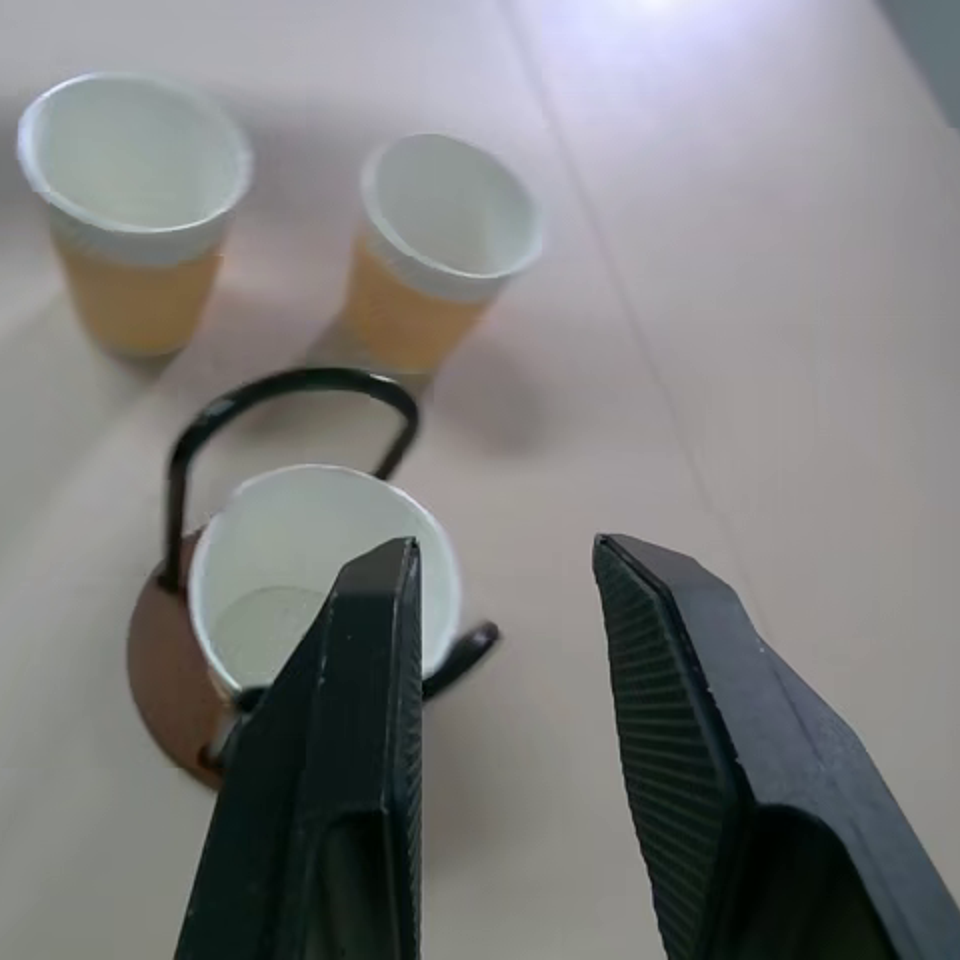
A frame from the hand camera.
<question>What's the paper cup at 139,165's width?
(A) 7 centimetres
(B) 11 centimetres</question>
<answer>A</answer>
